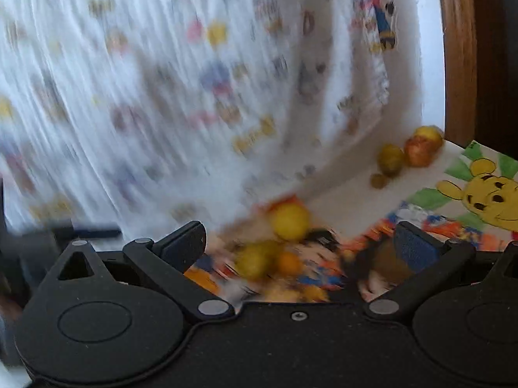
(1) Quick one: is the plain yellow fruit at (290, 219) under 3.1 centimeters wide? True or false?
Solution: False
